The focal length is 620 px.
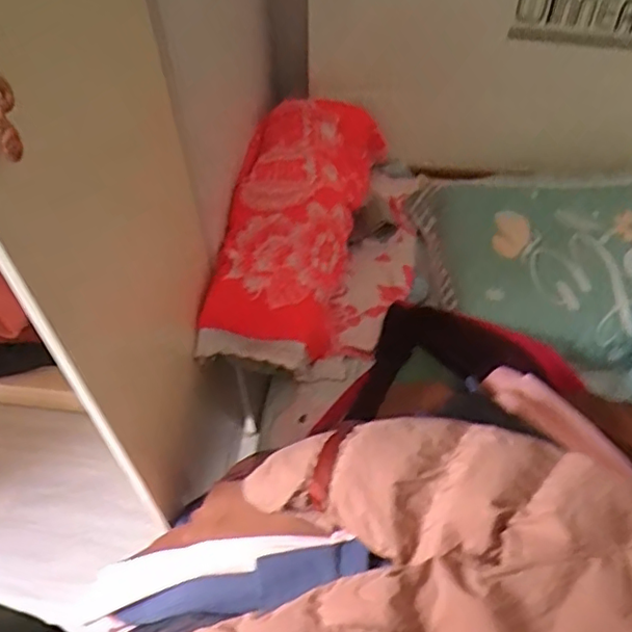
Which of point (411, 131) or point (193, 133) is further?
point (411, 131)

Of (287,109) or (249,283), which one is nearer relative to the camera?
(249,283)

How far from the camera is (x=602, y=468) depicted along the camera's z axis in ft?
2.01

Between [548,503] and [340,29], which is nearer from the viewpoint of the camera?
[548,503]

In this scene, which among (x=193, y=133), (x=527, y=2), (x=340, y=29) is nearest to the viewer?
(x=193, y=133)

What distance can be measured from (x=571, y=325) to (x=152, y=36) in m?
0.77

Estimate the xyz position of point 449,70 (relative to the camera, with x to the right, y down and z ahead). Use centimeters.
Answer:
(26.9, -49.5, 125.0)

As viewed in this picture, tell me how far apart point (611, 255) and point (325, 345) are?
1.705 ft

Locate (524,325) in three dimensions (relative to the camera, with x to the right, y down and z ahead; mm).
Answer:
(350, 17, 1042)

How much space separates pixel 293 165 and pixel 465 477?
0.65m

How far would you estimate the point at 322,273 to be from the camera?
1040mm

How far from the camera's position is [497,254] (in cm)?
109.3

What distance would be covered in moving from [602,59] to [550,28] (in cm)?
11.7

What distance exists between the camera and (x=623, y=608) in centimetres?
51.7

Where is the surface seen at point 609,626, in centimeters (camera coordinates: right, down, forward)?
(24.2, 25.6, 51.2)

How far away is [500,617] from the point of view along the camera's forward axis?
0.52 metres

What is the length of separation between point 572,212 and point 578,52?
0.966ft

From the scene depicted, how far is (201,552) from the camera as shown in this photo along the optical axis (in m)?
0.80

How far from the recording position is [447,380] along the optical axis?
949 mm

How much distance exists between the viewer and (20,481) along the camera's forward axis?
137.6cm

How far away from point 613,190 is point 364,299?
19.66 inches

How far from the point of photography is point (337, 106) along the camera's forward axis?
1.16 m

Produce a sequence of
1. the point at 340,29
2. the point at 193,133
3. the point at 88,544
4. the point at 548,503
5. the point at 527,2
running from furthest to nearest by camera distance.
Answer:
the point at 88,544
the point at 340,29
the point at 527,2
the point at 193,133
the point at 548,503
